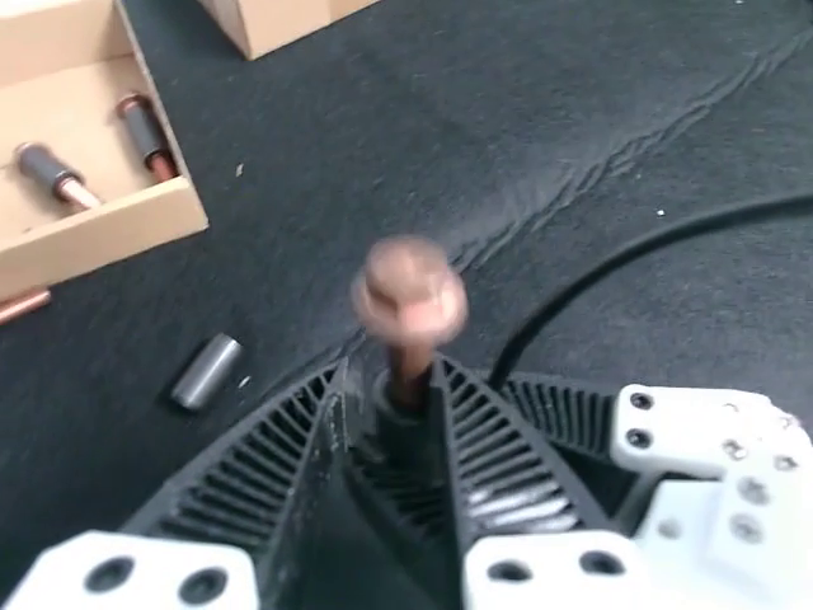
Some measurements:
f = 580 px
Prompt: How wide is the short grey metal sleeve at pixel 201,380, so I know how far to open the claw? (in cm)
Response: 1.6 cm

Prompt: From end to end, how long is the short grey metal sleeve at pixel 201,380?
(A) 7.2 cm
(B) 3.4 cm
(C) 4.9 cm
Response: B

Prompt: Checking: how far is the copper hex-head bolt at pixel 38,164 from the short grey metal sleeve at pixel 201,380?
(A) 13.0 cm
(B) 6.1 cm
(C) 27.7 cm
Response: A

